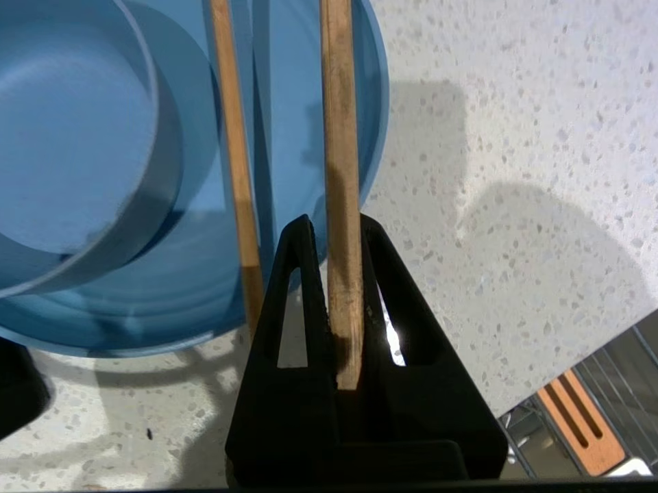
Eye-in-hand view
### How far into the scene is the spot at (66,177), counting from the camera?
19.5 cm

### What's the depth to the spot at (60,248)?
19.0 cm

### What's the depth of the spot at (88,308) in this frame?
18.0 cm

### does the spot at (37,45) exceed 9.8 cm in distance from the camera
Yes or no?
yes

